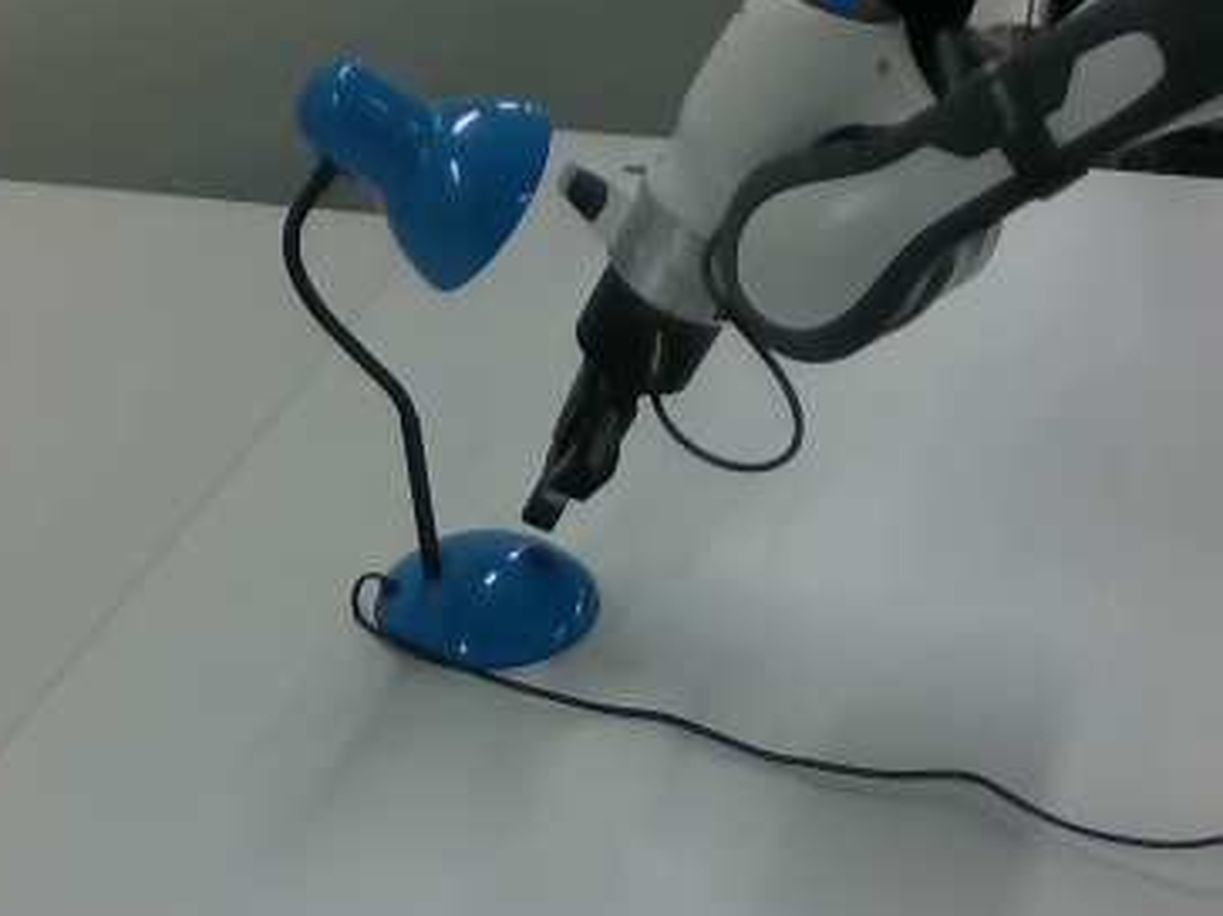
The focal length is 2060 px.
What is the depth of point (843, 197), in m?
0.953
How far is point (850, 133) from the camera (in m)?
1.047
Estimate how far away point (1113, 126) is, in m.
0.896
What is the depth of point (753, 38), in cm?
103.5
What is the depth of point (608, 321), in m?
1.144
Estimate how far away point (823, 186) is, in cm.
95.8
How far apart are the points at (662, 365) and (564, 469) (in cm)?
8.2
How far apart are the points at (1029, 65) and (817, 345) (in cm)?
15.8
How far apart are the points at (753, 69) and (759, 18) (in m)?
0.025
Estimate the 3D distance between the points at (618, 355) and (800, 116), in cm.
16.9
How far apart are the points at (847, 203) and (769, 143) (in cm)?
11.2
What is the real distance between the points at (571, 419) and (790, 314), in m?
0.233
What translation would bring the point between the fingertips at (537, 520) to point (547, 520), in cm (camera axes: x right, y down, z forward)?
0.5, 0.1, -1.8
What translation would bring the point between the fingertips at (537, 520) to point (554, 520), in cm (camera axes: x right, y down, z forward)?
0.9, 0.2, -1.9
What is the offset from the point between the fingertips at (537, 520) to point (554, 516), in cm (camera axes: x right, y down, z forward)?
0.9, 0.0, -2.0
